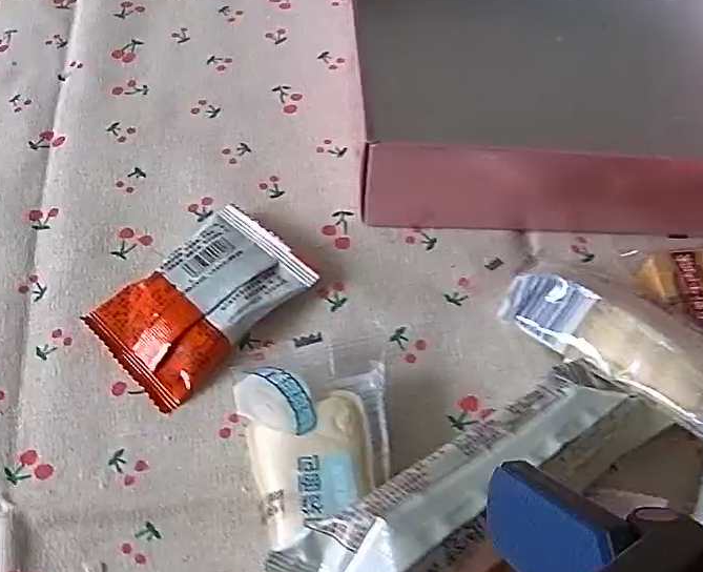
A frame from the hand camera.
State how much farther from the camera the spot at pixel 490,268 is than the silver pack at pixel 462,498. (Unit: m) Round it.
0.10
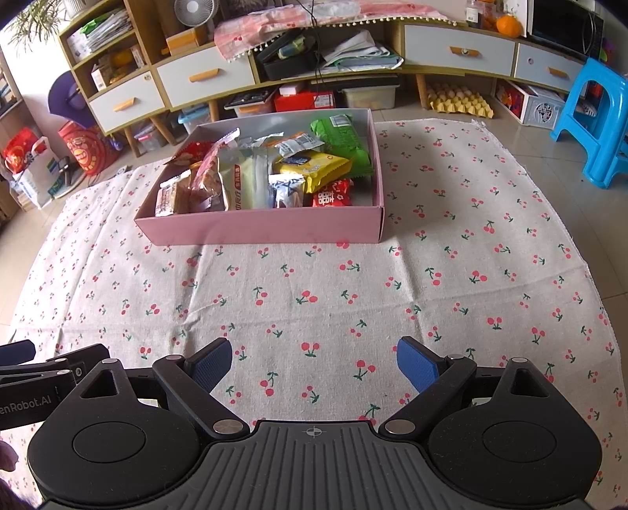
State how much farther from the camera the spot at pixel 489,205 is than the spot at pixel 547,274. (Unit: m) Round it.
0.06
